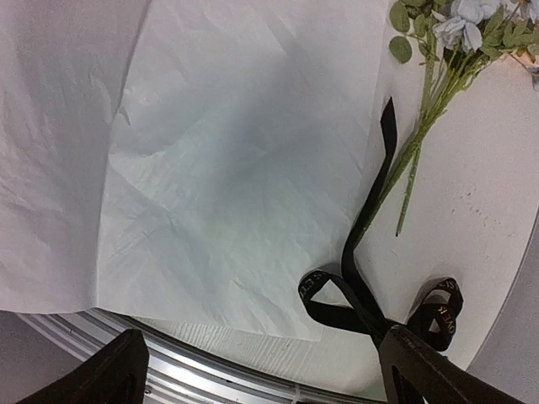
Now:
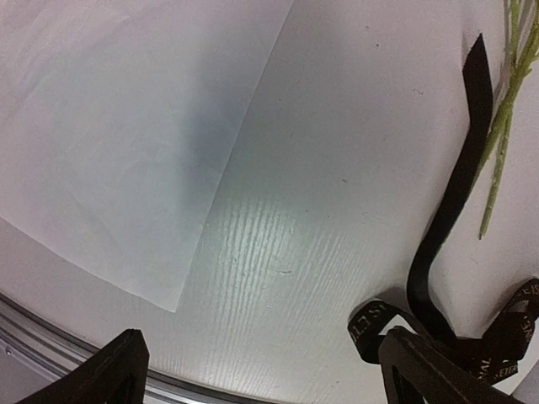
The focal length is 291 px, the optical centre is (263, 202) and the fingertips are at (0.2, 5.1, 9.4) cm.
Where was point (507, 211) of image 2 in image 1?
[419, 218]
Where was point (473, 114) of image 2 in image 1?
[388, 148]
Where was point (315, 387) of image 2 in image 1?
[270, 348]
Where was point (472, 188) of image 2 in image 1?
[387, 194]
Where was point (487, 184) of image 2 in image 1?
[400, 197]
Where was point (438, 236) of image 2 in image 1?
[362, 224]
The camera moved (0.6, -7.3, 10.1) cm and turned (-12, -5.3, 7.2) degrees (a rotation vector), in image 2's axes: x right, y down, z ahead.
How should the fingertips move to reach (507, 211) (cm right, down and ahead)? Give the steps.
In image 1: (419, 218)
Lens distortion: large, but it has little effect on this depth
Without the rotation = (419, 218) rotated by (12, 5.3, -7.2) degrees = (456, 133)
Disparity in y = 133 − 211 = -78 px
Pixels from centre = 133 − 202 = -69 px
Depth = (focal length × move down − pixels from centre × move ahead) ÷ disparity = (291 × (-7.3) − (-69) × 10.1) ÷ (-78) = (-2124.3 − (-696.9)) ÷ (-78) = -1427.4 ÷ (-78) = 18.3 cm
Right of the camera ≈ 20.4 cm
Down from the camera ≈ 0.8 cm
From the fingertips = (right, down, depth) − fingertips = (20.4, 0.8, 18.3) − (0.2, 5.1, 9.4) = (20.2, -4.3, 8.9) cm
If I closed now, would that point be between the fingertips? no
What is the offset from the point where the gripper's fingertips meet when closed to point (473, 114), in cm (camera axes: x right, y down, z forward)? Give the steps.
In image 1: (388, 148)
Lens distortion: too large to triangulate
Estimated depth ≈ 15.6 cm
Right of the camera ≈ 14.3 cm
Down from the camera ≈ -6.0 cm
From the fingertips = (right, down, depth) − fingertips = (14.3, -6.0, 15.6) − (0.2, 5.1, 9.4) = (14.1, -11.1, 6.2) cm
If I closed now, would that point be between the fingertips? no
